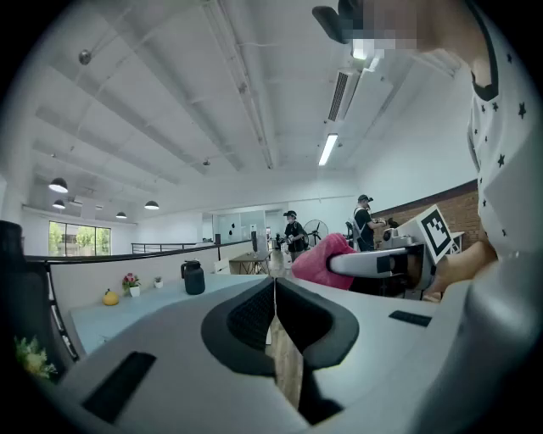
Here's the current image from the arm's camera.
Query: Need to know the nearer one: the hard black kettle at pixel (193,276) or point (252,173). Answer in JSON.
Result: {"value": "hard black kettle at pixel (193,276)"}
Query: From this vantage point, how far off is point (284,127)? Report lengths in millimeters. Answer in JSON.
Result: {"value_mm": 2679}
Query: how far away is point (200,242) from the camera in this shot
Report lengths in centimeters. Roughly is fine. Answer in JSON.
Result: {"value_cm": 470}
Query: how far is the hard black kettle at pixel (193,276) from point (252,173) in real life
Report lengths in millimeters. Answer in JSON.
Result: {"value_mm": 4287}
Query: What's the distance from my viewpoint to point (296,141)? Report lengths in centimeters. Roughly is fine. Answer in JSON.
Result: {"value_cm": 314}
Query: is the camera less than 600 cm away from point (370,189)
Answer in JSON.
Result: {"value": true}
